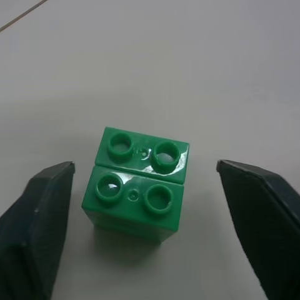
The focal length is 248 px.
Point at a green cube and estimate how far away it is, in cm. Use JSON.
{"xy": [138, 187], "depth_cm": 8.5}
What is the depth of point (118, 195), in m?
0.082
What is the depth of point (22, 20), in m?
0.165
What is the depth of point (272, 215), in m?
0.066
